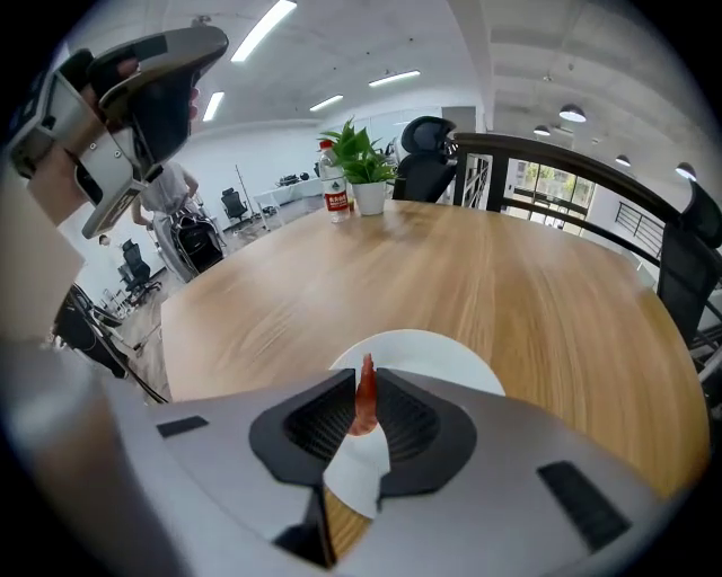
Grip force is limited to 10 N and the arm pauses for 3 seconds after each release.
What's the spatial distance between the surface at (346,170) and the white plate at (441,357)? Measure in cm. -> 48.4
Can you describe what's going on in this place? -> A gripper is holding a small reddish object over a round wooden table in a bright, open office-like room. Other things stand on the table, and another handheld device is raised at the upper left. Office chairs, a person and hanging lamps can be seen in the background.
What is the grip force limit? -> 10 N
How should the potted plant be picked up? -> Grip it gently by its pot and keep it upright, so the leaves aren't crushed and nothing spills.
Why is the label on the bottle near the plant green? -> It's not green; the label is red and white.
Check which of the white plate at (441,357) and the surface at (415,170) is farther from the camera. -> surface at (415,170)
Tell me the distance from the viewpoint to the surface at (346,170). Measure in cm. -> 41.7
